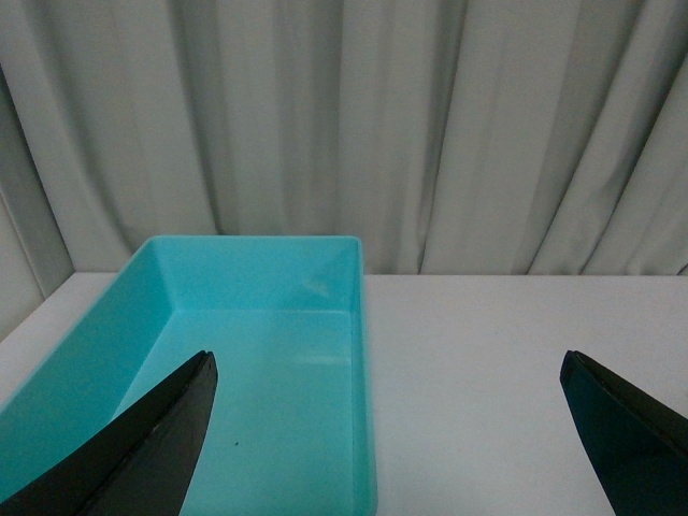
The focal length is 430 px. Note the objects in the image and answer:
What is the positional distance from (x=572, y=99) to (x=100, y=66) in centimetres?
49.3

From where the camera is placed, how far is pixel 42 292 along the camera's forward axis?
0.533 m

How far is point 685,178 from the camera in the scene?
482 mm

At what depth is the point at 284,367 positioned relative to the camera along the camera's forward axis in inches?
17.60

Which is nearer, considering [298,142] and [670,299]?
[298,142]

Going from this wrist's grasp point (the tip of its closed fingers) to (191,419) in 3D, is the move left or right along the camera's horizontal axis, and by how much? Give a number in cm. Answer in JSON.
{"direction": "left", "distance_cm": 4.0}

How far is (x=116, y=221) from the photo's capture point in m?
0.525

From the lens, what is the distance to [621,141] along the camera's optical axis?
0.452m

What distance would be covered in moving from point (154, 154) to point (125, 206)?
0.092 m

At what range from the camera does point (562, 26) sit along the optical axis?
40.2 centimetres

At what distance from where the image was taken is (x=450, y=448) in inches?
14.65

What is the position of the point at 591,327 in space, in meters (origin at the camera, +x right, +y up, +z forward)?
(0.302, -0.077, 0.518)

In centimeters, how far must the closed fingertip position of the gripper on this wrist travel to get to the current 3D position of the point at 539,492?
32.3

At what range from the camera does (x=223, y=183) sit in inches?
19.70

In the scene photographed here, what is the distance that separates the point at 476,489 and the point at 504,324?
0.228 metres

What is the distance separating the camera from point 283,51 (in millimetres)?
404

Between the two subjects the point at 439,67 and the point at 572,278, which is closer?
the point at 439,67

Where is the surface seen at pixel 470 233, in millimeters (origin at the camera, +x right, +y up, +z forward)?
(154, 37, 521)

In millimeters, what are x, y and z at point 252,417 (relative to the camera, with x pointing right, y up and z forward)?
(-83, -140, 390)

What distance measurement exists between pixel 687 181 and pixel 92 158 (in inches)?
26.48

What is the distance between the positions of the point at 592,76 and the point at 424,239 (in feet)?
0.805

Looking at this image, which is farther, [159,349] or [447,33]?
[159,349]

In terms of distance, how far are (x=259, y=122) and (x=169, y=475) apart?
1.381 feet

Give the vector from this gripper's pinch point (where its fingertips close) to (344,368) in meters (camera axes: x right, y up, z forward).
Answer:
(-0.008, -0.087, 0.345)

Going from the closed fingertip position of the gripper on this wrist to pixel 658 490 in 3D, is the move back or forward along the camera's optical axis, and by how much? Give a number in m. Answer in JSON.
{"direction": "back", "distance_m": 0.028}

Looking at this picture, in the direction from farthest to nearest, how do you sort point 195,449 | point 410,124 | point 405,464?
1. point 410,124
2. point 405,464
3. point 195,449

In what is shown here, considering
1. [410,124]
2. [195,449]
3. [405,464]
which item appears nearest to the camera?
[195,449]
